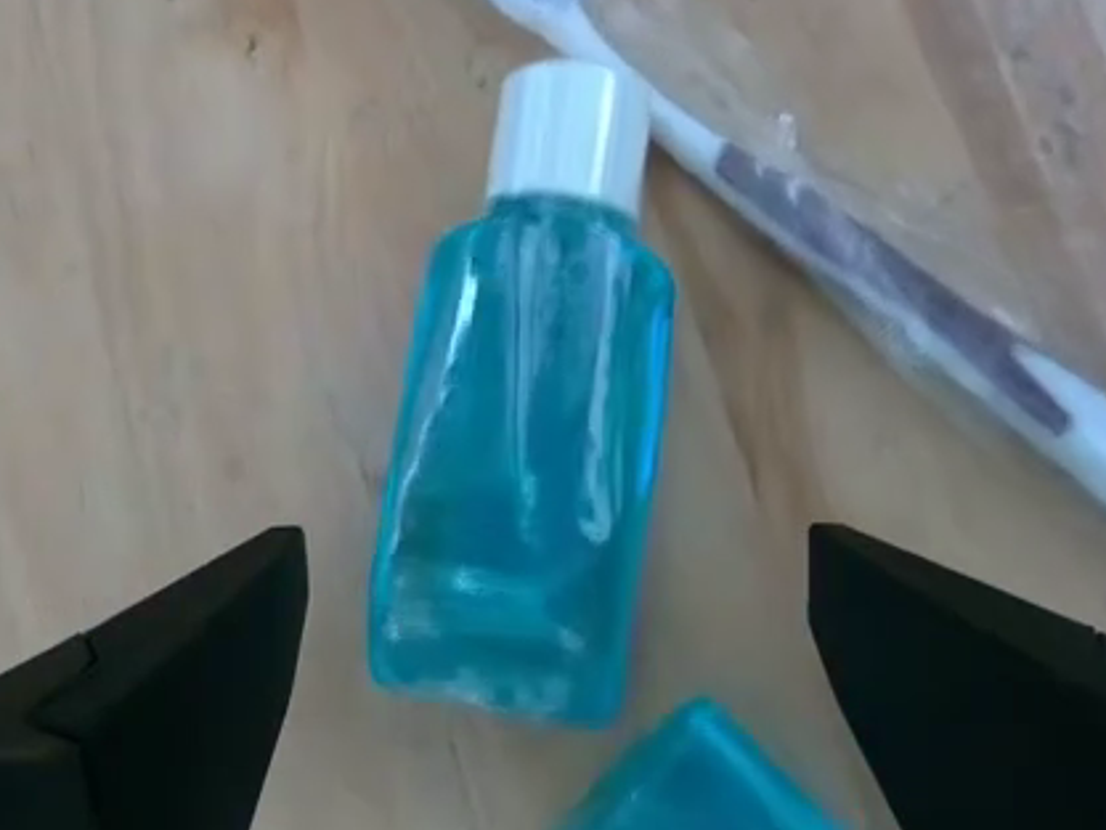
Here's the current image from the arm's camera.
[request] Compute the real length of the small blue bottle at (529, 425).
[reply] ~92 mm
[request] Edge to edge, how wide is the white cap at (571, 144)?
[reply] ~22 mm
[request] Let me know the depth of the white cap at (571, 144).
[reply] ~123 mm
[request] the small blue bottle at (529, 425), width
[reply] ~36 mm
